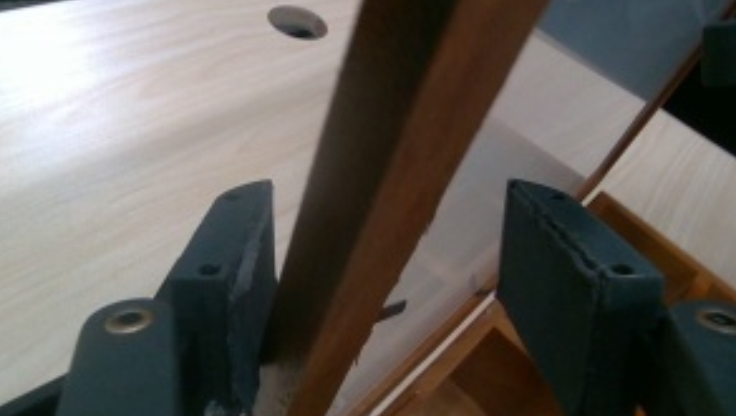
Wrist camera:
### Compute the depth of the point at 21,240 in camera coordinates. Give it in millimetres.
The depth is 239mm.

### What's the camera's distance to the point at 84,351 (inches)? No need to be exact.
Looks like 2in.

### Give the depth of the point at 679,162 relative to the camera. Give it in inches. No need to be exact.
The point at 679,162 sits about 19in away.

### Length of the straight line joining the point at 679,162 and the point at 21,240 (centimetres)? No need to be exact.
Close to 48cm.

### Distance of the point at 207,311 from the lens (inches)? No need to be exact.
Roughly 3in.

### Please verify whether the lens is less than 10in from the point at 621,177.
Nope

